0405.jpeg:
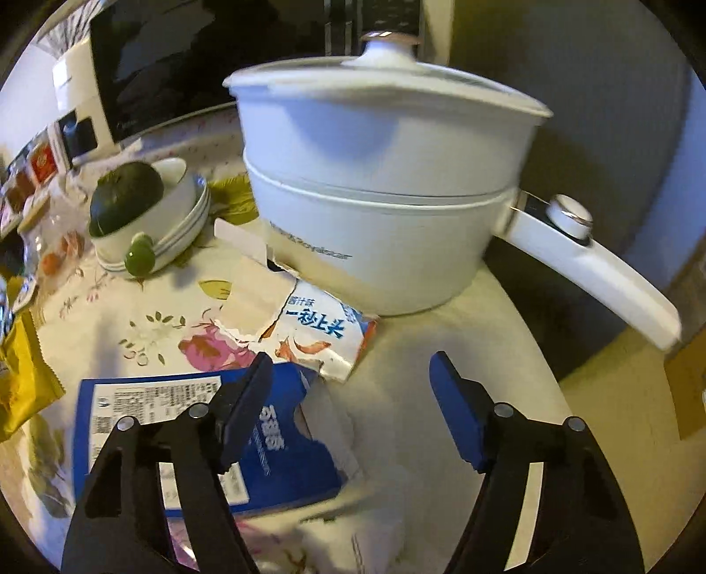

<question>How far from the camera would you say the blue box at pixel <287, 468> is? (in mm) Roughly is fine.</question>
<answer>115 mm</answer>
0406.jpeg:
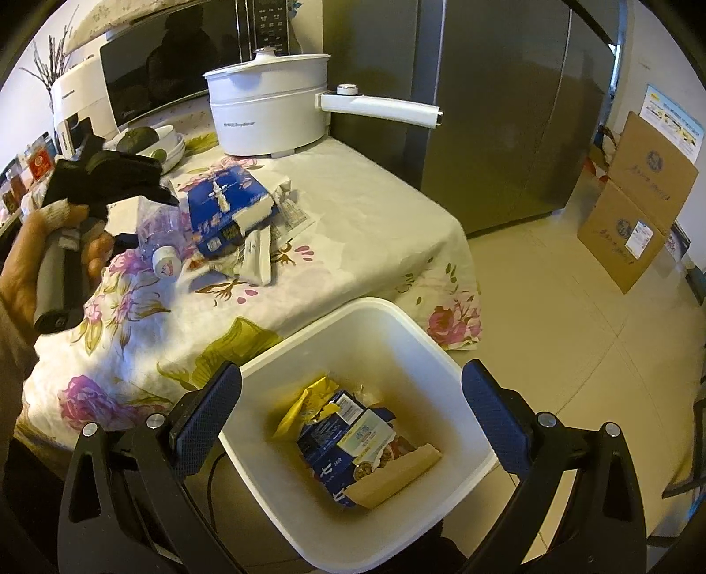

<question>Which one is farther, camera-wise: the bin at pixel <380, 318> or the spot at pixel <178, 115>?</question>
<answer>the spot at pixel <178, 115></answer>
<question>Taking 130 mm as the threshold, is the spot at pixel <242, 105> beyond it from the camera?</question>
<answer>yes</answer>
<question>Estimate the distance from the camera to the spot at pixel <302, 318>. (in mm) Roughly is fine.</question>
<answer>246 mm</answer>
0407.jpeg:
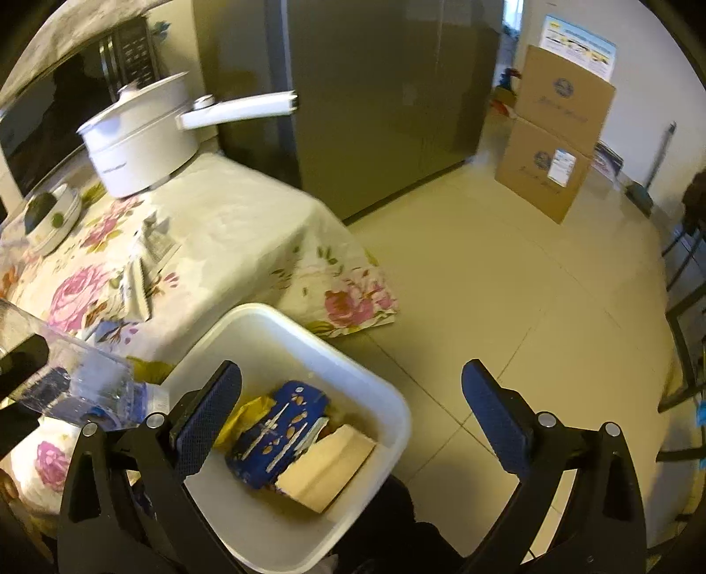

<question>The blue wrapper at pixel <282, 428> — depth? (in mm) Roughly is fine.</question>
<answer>336 mm</answer>
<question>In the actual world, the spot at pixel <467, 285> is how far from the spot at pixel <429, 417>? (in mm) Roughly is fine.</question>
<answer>329 mm</answer>
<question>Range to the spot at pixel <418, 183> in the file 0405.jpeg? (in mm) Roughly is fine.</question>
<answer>118 mm</answer>
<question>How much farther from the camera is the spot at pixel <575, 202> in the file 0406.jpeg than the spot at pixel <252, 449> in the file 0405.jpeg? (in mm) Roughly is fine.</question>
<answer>864 mm</answer>
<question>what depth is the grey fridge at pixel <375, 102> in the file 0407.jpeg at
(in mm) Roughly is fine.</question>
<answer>475 mm</answer>
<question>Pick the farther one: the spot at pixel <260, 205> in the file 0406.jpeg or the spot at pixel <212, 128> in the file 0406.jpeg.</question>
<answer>the spot at pixel <212, 128> in the file 0406.jpeg</answer>
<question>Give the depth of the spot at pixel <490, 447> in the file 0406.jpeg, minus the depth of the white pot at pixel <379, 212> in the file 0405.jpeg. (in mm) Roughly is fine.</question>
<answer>63 mm</answer>
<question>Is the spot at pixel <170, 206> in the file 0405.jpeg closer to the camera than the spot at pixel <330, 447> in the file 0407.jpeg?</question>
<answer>yes</answer>
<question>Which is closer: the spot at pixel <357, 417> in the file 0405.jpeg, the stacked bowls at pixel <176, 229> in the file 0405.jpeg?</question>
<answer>the spot at pixel <357, 417> in the file 0405.jpeg</answer>
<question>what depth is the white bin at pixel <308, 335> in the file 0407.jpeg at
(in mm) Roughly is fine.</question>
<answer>258 mm</answer>
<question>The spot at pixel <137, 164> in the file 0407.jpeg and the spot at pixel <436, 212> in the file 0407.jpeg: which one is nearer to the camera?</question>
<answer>the spot at pixel <137, 164> in the file 0407.jpeg</answer>
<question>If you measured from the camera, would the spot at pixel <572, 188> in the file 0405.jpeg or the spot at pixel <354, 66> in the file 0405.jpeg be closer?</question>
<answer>the spot at pixel <354, 66> in the file 0405.jpeg</answer>
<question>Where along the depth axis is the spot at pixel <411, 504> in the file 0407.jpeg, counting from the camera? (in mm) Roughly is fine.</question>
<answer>317 mm</answer>
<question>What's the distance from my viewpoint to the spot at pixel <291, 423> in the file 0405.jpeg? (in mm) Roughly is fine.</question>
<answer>138 mm</answer>
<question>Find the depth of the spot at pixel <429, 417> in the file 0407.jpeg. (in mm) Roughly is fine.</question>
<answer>445 mm</answer>
